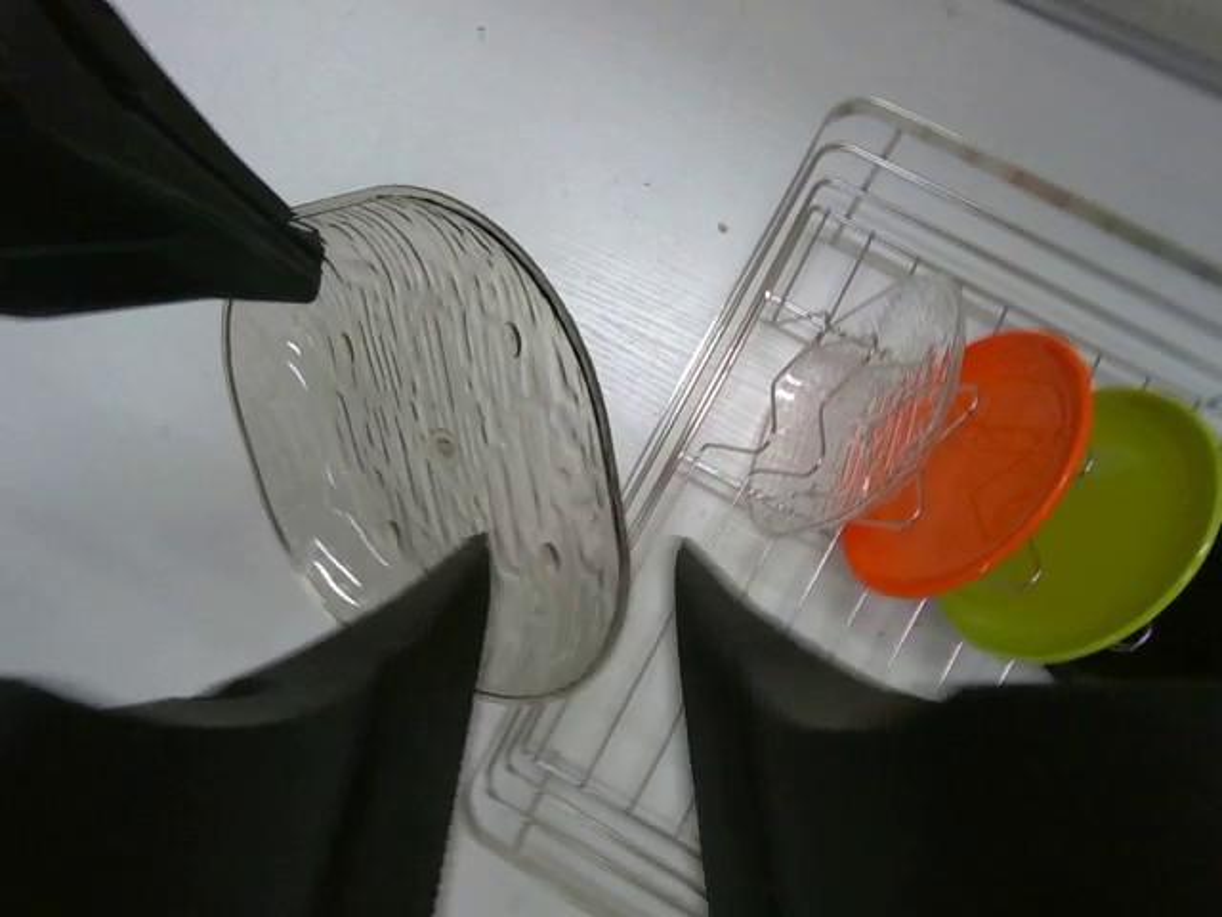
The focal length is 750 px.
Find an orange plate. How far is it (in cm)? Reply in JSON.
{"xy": [999, 472], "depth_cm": 34.4}
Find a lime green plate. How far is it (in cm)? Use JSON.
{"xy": [1131, 530], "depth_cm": 33.6}
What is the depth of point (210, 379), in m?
0.47
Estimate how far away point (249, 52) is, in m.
0.49
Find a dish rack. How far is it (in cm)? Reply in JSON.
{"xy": [579, 793], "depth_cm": 44.5}
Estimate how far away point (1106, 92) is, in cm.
46.9
